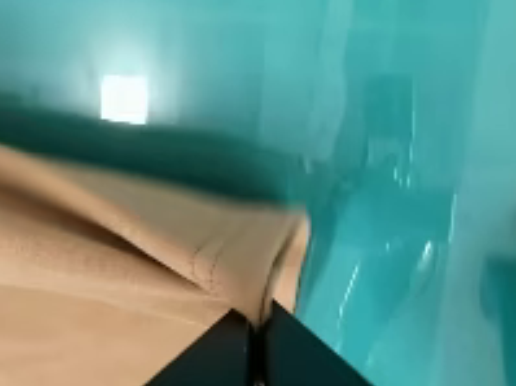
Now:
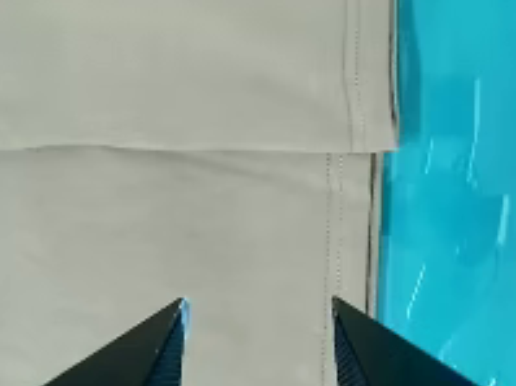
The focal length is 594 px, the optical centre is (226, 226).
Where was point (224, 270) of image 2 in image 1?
out of view
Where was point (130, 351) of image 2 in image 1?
on the gripper
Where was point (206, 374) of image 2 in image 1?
out of view
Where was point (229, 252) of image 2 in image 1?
out of view
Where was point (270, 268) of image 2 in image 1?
out of view
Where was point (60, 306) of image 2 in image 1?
out of view
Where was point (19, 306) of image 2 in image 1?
out of view
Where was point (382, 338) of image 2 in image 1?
on the gripper
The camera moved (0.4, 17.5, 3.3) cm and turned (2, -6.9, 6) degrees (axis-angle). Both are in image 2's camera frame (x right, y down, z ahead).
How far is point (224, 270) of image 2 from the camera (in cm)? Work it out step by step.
Match in image 1: out of view, so can't triangulate
Estimated depth ≈ 34.7 cm
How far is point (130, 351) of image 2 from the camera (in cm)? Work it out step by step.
Match in image 1: it moves with the camera, so can't triangulate
Estimated depth ≈ 12.9 cm
